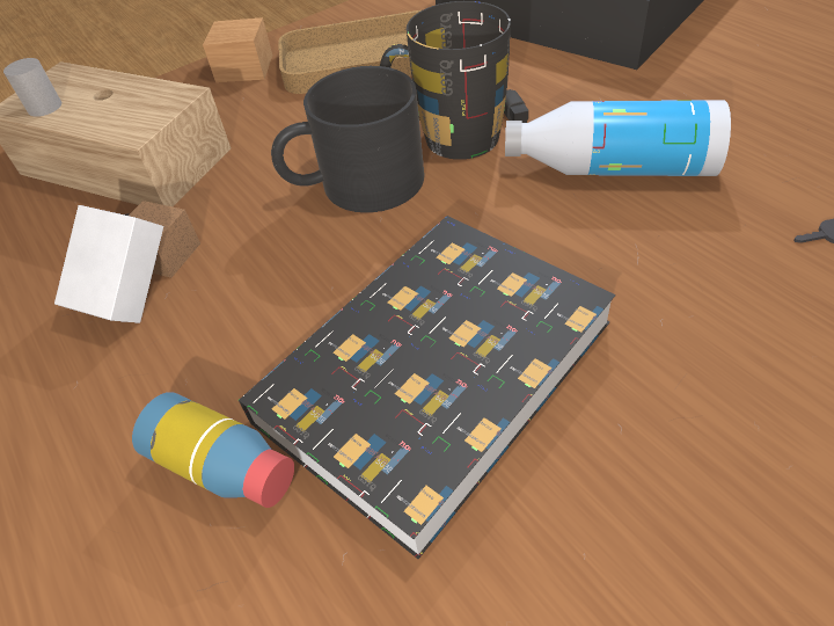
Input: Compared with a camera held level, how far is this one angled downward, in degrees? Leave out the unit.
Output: 49
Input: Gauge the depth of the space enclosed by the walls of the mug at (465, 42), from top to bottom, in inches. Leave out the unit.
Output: 3.9
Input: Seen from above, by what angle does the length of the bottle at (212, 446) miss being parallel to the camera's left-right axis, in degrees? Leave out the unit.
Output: 28
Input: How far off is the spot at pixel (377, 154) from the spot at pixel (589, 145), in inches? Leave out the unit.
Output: 6.7
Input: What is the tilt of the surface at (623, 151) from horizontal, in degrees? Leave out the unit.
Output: 75
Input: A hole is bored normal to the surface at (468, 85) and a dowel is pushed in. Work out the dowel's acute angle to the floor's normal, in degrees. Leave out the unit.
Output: 88
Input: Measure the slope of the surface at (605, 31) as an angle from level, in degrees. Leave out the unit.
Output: 90
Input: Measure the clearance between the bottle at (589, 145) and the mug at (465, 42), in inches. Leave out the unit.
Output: 0.5
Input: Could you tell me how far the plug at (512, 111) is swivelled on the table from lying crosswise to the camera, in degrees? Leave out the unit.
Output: 75
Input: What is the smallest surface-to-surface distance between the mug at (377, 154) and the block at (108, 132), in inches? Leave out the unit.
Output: 3.9
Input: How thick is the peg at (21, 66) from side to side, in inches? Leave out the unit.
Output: 1.2
